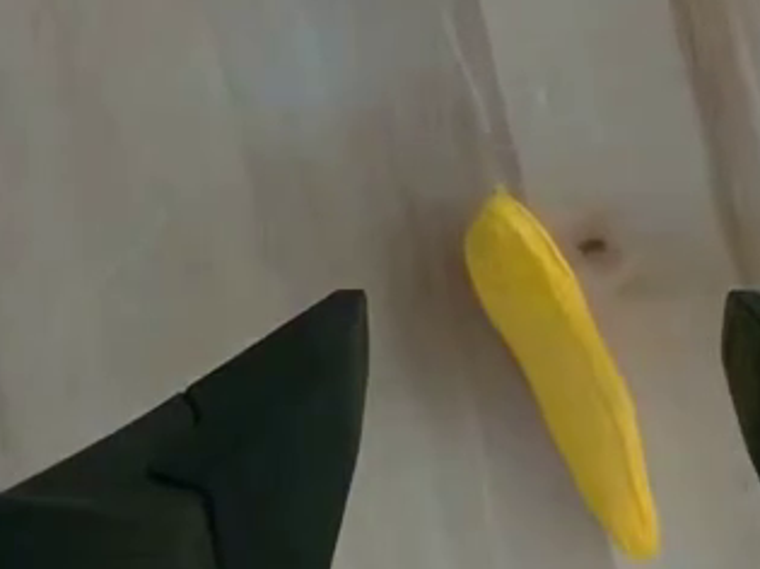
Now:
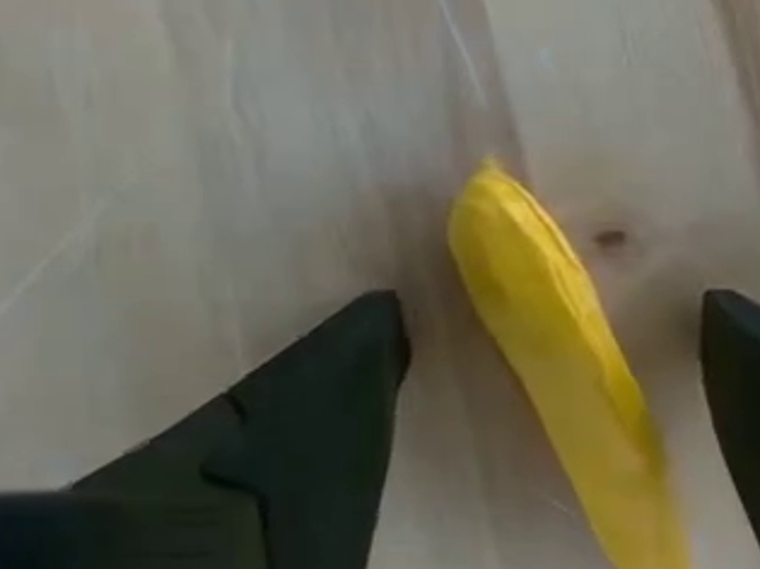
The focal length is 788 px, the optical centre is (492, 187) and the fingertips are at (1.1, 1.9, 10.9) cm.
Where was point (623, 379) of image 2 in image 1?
[605, 363]
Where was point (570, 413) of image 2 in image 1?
[560, 389]
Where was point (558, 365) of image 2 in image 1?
[552, 351]
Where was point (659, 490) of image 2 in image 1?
[633, 450]
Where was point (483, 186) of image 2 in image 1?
[494, 208]
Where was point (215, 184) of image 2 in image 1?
[266, 200]
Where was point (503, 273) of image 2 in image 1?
[507, 278]
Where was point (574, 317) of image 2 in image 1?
[566, 314]
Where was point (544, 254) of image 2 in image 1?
[542, 263]
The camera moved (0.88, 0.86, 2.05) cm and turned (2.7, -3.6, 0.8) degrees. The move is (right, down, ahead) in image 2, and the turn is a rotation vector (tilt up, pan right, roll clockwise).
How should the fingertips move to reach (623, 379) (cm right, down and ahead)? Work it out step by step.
In image 1: (605, 363)
Lens distortion: small
With the camera's turn undone = (605, 363) rotated by (-2.7, 3.6, -0.8) degrees = (660, 403)
Parallax in x = 660 - 623 = 37 px
Pixels from centre = 660 - 492 = 168 px
Depth = (focal length * move right - pixels from centre * move ahead) / parallax = (788 * 0.88 - 168 * 2.05) / 37 = (693.44 - 344.4) / 37 = 349.04 / 37 = 9.4 cm
Right of the camera = (x - centre x) * depth / focal length = (623 - 492) * 9.4 / 788 = 1.6 cm
Down from the camera = (y - centre y) * depth / focal length = (379 - 187) * 9.4 / 788 = 2.3 cm
From the fingertips = (right, down, depth) - fingertips = (1.6, 2.3, 9.4) - (1.1, 1.9, 10.9) = (0.5, 0.4, -1.5) cm
Between the fingers? yes
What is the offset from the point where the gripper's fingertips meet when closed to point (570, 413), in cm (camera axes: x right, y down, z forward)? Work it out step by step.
In image 1: (560, 389)
Lens distortion: small
With the camera's turn undone = (560, 389) rotated by (-2.7, 3.6, -0.8) degrees = (615, 429)
Parallax in x = 615 - 570 = 45 px
Pixels from centre = 615 - 492 = 123 px
Depth = (focal length * move right - pixels from centre * move ahead) / parallax = (788 * 0.88 - 123 * 2.05) / 45 = (693.44 - 252.15) / 45 = 441.29 / 45 = 9.8 cm
Right of the camera = (x - centre x) * depth / focal length = (570 - 492) * 9.8 / 788 = 1.0 cm
Down from the camera = (y - centre y) * depth / focal length = (413 - 187) * 9.8 / 788 = 2.8 cm
From the fingertips = (right, down, depth) - fingertips = (1.0, 2.8, 9.8) - (1.1, 1.9, 10.9) = (-0.1, 0.9, -1.1) cm
Between the fingers? yes
